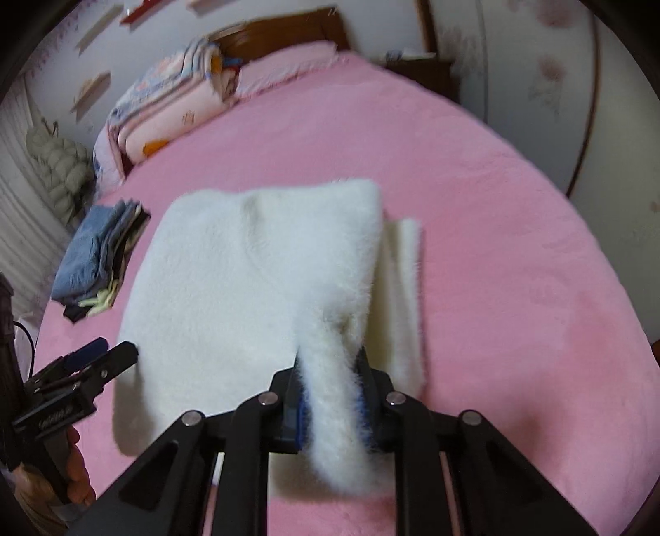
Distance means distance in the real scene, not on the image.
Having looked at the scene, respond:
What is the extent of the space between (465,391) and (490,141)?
394 mm

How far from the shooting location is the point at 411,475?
0.146ft

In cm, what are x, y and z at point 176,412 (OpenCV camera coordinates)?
(-10.7, 9.1, 13.6)

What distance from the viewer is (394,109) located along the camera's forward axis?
17.59 inches

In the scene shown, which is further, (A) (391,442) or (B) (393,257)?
(B) (393,257)

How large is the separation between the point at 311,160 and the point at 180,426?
42.0 cm

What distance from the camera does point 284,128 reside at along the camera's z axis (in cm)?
53.7

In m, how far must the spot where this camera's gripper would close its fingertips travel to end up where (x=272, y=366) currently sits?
0.04

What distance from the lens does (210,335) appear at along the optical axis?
16.4 cm

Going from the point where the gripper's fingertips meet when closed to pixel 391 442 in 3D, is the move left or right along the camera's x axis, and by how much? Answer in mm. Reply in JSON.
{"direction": "right", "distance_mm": 18}

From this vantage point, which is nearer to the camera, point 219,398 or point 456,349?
point 219,398

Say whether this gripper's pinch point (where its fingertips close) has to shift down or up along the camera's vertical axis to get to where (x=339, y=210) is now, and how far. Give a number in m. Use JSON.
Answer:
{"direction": "up", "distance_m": 0.095}

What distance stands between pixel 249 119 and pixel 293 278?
81.5 centimetres

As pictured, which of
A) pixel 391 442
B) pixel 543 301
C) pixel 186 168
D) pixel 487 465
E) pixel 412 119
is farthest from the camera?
pixel 186 168

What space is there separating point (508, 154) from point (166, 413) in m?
0.52

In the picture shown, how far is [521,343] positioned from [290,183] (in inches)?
14.30

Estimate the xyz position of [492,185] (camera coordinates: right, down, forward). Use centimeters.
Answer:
(20.6, -12.4, 25.4)

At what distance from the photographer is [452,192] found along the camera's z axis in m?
0.26

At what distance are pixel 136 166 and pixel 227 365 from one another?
154.4 centimetres

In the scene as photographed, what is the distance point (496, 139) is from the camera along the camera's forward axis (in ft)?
1.03

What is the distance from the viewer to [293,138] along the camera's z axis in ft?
1.57

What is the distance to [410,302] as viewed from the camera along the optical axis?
7.46 inches

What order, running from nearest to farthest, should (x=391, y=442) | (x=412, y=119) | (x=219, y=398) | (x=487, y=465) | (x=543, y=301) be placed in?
1. (x=487, y=465)
2. (x=391, y=442)
3. (x=219, y=398)
4. (x=543, y=301)
5. (x=412, y=119)

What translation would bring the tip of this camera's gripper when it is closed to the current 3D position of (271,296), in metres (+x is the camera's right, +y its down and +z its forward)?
(-0.041, -0.028, 0.040)

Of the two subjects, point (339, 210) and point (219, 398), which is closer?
point (219, 398)

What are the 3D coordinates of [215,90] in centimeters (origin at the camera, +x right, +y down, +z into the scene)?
(-53.7, -90.5, 83.8)

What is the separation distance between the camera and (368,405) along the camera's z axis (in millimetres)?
79
